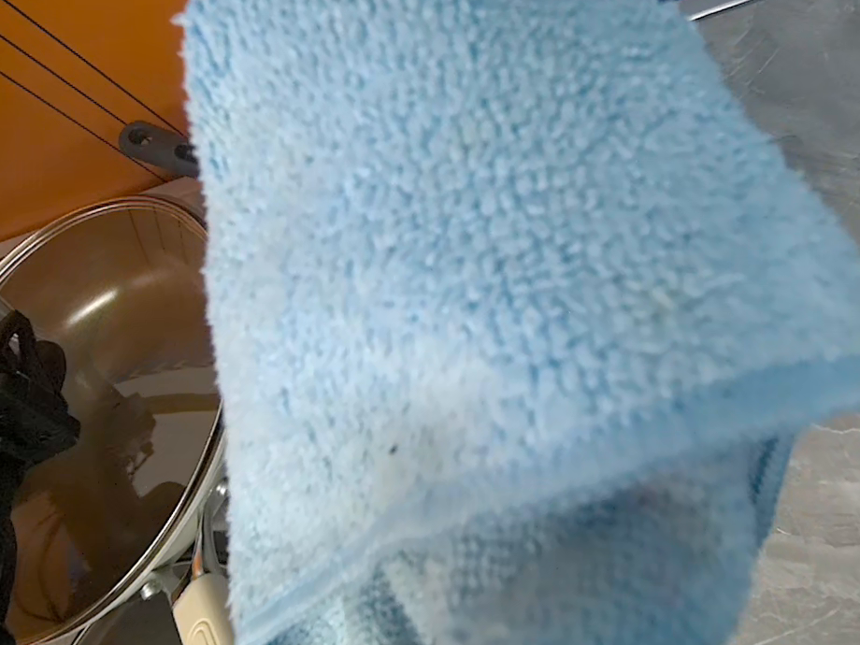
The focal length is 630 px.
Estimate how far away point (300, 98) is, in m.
0.075
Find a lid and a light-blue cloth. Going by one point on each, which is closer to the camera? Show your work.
Lid: pixel (103, 278), depth ~ 55.4 cm
Light-blue cloth: pixel (545, 301), depth ~ 6.0 cm
Depths: 6.0 < 55.4
Closer to the camera: light-blue cloth
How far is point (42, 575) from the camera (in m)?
0.454
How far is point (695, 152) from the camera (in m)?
0.066
